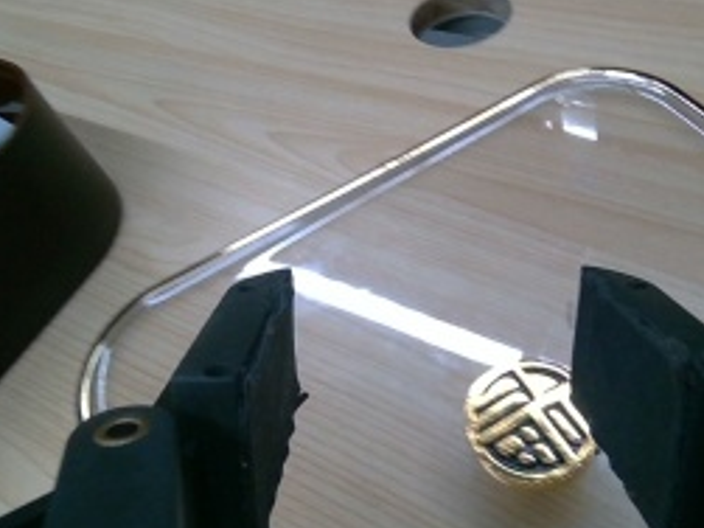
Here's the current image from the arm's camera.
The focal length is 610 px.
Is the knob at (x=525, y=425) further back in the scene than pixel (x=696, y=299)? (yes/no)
No.
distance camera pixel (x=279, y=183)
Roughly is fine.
Approximately 261 millimetres.
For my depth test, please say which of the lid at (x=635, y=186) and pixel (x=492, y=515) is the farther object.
The lid at (x=635, y=186).
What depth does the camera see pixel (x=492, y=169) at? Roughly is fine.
Approximately 237 millimetres.
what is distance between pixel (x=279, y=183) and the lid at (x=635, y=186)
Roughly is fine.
Approximately 141 millimetres.
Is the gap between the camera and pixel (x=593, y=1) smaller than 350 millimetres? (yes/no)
Yes.
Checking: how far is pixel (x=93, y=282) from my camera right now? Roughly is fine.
Approximately 254 millimetres.
